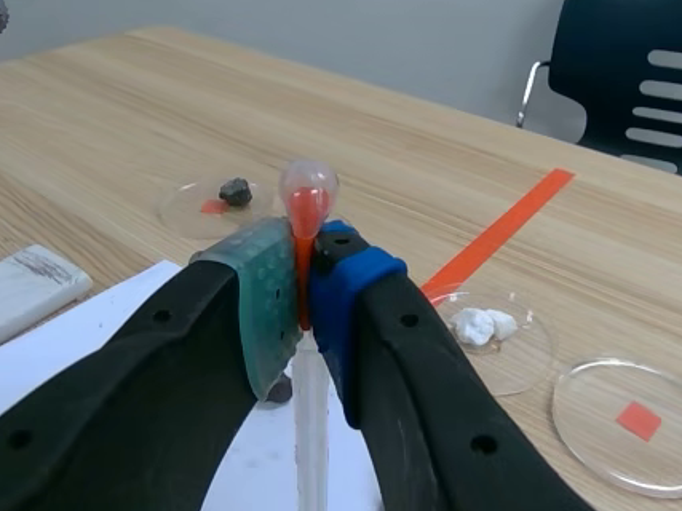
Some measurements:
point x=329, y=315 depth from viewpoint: 0.110 metres
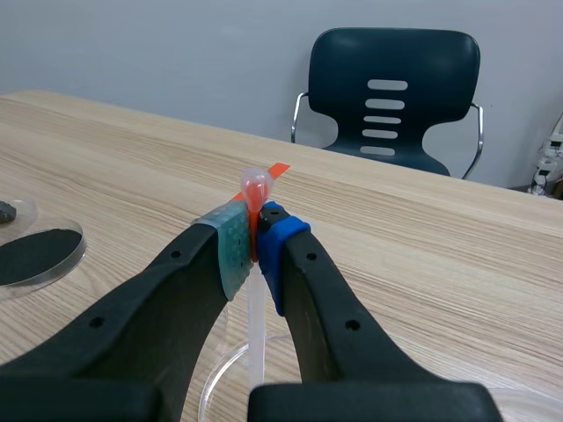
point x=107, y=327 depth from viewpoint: 0.062 metres
